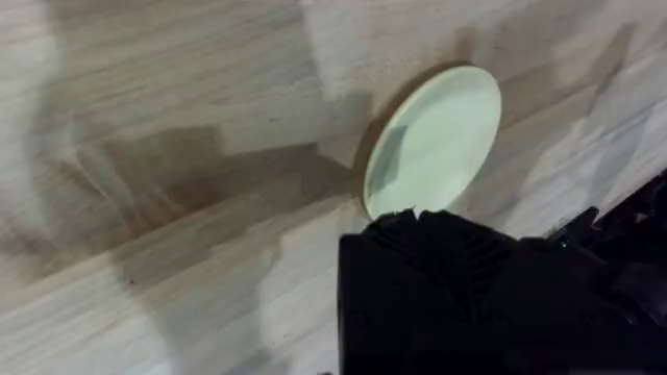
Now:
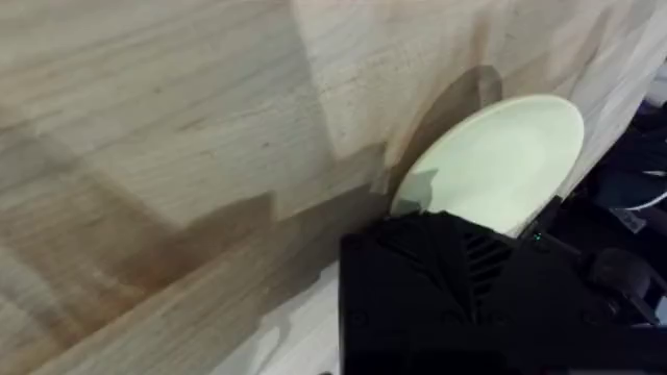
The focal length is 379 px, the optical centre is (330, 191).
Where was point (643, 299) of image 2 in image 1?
[664, 316]
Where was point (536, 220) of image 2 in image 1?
[565, 228]
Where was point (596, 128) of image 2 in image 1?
[641, 141]
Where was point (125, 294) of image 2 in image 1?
[173, 208]
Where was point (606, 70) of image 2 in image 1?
[641, 82]
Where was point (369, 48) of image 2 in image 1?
[355, 55]
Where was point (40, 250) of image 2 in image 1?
[127, 168]
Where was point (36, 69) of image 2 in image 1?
[136, 62]
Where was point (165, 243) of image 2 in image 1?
[200, 178]
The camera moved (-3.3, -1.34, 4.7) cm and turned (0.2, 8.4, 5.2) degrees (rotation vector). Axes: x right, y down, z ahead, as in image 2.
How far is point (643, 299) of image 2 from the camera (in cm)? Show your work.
Match in image 1: (664, 316)
Lens distortion: small
Without the rotation = (664, 316) rotated by (-0.2, -8.4, -5.2) degrees = (585, 279)
Disparity in x = 585 − 643 = -58 px
Pixels from centre = 585 − 330 = 255 px
Depth = (focal length × move right − pixels from centre × move ahead) ÷ disparity = (379 × (-3.3) − 255 × 4.7) ÷ (-58) = (-1250.7 − 1198.5) ÷ (-58) = -2449.2 ÷ (-58) = 42.2 cm
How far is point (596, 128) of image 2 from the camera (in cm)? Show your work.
Match in image 1: (641, 141)
Lens distortion: small
Without the rotation = (641, 141) rotated by (-0.2, -8.4, -5.2) degrees = (552, 124)
Disparity in x = 552 − 596 = -44 px
Pixels from centre = 552 − 330 = 222 px
Depth = (focal length × move right − pixels from centre × move ahead) ÷ disparity = (379 × (-3.3) − 222 × 4.7) ÷ (-44) = (-1250.7 − 1043.4) ÷ (-44) = -2294.1 ÷ (-44) = 52.1 cm
